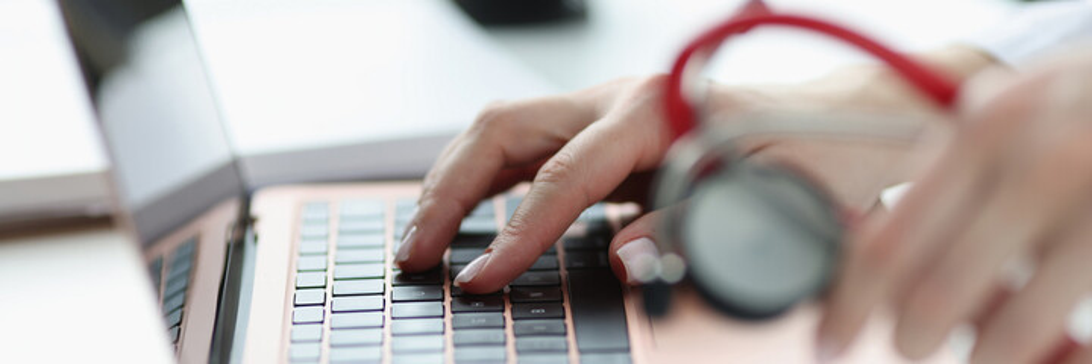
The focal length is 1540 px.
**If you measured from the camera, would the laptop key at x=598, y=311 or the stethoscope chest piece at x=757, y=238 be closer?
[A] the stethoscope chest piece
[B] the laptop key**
A

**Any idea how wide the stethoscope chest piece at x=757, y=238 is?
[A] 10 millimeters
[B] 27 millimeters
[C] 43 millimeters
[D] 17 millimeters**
C

